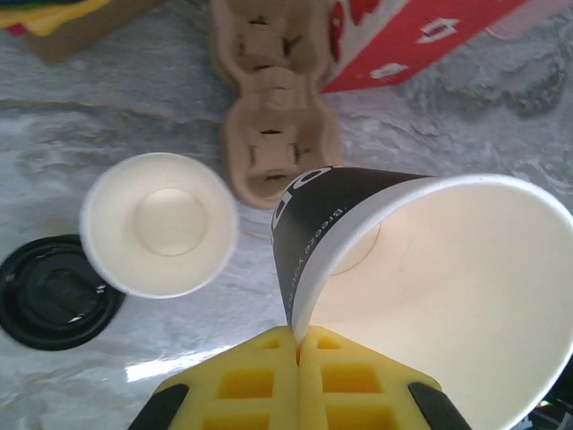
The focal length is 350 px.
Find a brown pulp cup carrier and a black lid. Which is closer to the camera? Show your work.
Brown pulp cup carrier: pixel (269, 44), depth: about 34.8 cm
Black lid: pixel (56, 304), depth: about 29.1 cm
Compare the depths: 29.1 < 34.8
Closer: black lid
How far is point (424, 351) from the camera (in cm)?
13.6
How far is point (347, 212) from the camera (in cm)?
8.9
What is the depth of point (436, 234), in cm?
14.5
